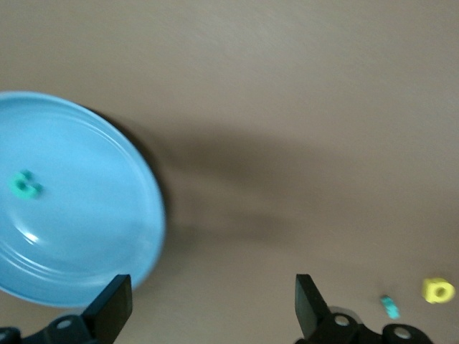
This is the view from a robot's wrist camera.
Locate a blue plate and estimate the distance from the camera (inches). (107, 214), 10.1 inches
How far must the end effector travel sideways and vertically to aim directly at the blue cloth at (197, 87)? I don't see any blue cloth in this image.
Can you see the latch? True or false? False
